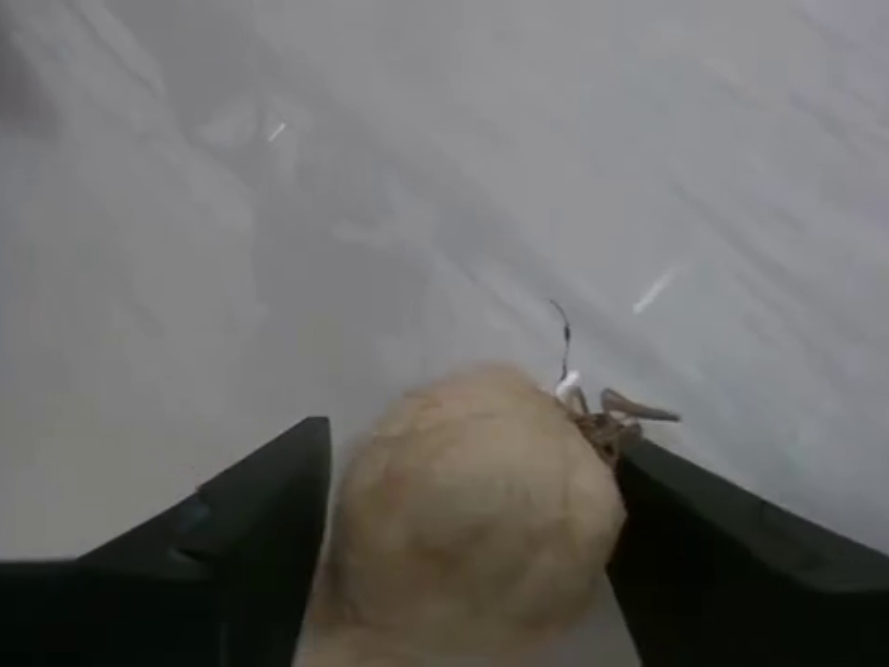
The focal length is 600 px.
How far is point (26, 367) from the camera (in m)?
0.126
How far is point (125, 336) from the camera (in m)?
0.123
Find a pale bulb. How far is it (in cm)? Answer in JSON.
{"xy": [469, 501], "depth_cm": 7.9}
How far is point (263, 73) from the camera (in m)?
0.132
